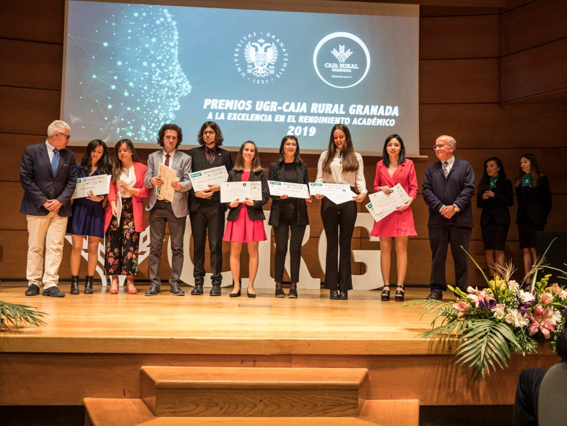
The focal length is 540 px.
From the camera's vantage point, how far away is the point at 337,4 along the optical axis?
19.3 ft

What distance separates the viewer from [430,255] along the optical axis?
6057 millimetres

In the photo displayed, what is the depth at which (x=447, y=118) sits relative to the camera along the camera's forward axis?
6089mm

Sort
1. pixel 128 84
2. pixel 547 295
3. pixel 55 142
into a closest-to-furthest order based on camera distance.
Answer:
pixel 547 295, pixel 55 142, pixel 128 84

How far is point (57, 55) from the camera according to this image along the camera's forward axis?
18.9ft

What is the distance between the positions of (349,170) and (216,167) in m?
1.14

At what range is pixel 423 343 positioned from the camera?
2.64m

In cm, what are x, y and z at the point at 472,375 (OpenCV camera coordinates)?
(92, 79, 263)

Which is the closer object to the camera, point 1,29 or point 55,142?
point 55,142

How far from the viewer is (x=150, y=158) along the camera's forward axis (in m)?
4.73

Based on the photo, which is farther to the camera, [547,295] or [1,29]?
[1,29]

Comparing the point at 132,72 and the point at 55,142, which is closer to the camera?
the point at 55,142

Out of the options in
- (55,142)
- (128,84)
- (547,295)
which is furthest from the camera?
(128,84)

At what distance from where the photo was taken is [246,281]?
5.62 metres

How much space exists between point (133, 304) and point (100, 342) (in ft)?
4.41

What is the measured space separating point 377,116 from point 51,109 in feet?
11.5

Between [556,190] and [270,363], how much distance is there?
4.70 metres

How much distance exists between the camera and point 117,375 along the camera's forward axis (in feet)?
8.26

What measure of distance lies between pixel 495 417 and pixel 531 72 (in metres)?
4.21

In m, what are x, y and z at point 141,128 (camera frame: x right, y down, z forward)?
(-1.48, -0.88, 5.58)

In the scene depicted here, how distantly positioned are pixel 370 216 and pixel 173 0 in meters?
3.11

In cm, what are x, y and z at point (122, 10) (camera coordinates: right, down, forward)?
(-169, -213, 564)

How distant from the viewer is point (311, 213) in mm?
5954
